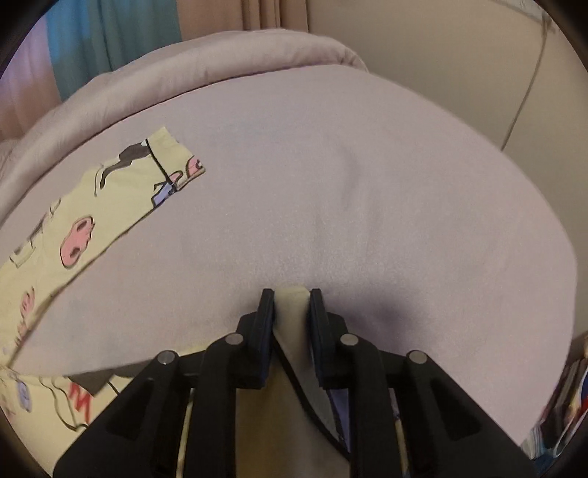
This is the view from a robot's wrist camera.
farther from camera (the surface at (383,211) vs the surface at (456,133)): the surface at (456,133)
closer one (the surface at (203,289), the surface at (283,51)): the surface at (203,289)
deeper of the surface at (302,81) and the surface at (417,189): the surface at (302,81)
